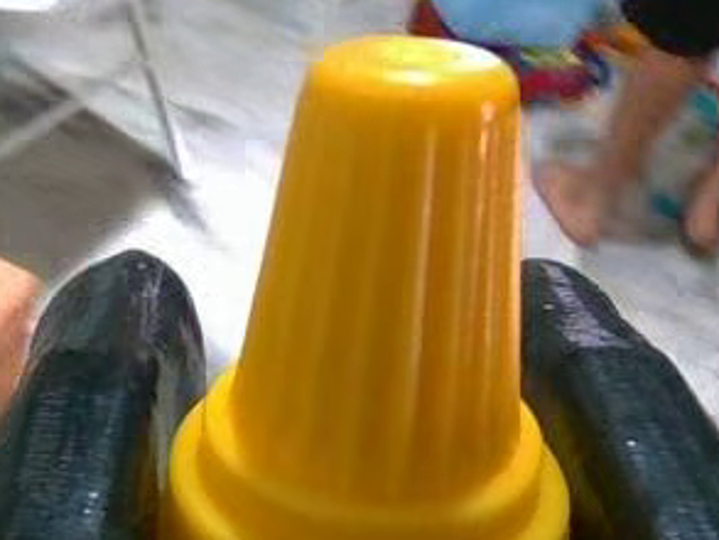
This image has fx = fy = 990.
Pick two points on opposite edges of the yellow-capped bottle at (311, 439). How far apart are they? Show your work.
Actual span ≈ 2.7 cm
Opposite edges: (177, 433), (550, 452)
Span in pixels = √((550 - 177)² + (452 - 433)²) = 373 px
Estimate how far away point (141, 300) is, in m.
0.091
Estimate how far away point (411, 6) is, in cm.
187.9
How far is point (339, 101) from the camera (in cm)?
6.1
